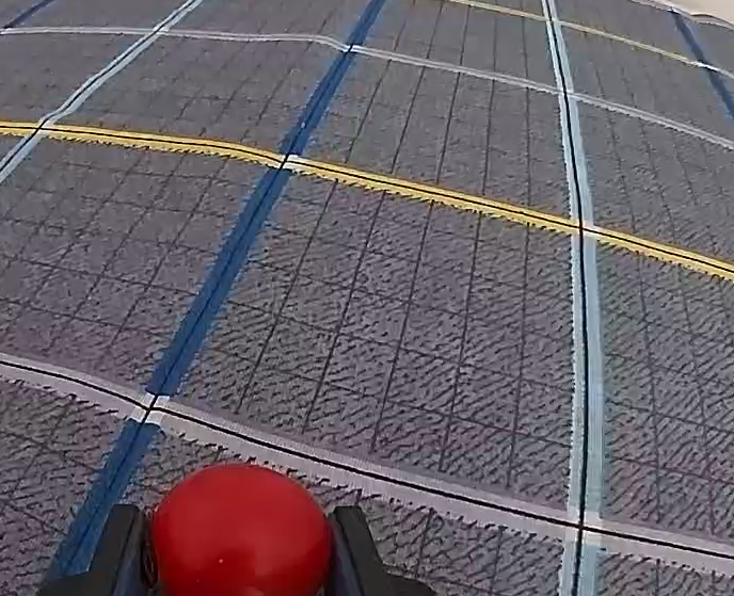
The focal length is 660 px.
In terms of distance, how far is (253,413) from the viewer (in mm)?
149

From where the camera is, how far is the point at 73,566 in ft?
0.378

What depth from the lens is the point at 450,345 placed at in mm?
171

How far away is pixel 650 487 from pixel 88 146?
0.218m

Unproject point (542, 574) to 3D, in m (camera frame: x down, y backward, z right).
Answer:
(0.057, -0.127, 0.039)

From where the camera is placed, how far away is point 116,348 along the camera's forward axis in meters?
0.159

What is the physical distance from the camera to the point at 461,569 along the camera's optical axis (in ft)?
0.414

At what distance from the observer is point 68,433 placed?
0.139 meters

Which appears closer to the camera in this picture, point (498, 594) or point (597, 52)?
point (498, 594)

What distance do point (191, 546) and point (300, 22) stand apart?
29.5cm

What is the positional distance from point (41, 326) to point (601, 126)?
23.6 cm

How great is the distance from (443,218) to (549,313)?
48 mm

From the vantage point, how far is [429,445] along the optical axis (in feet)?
0.486

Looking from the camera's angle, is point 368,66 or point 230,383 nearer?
point 230,383

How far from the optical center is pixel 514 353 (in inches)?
6.73

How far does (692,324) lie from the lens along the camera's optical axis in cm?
18.7

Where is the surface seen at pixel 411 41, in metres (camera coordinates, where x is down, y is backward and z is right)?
(-0.130, -0.316, 0.026)

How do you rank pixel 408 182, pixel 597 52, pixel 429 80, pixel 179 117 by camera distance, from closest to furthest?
1. pixel 408 182
2. pixel 179 117
3. pixel 429 80
4. pixel 597 52

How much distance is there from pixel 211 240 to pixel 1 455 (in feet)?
0.292

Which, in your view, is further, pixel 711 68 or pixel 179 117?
pixel 711 68

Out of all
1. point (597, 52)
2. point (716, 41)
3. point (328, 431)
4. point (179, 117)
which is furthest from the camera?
point (716, 41)

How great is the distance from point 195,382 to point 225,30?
0.229 metres

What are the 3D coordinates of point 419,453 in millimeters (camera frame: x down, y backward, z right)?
(35, -146, 13)
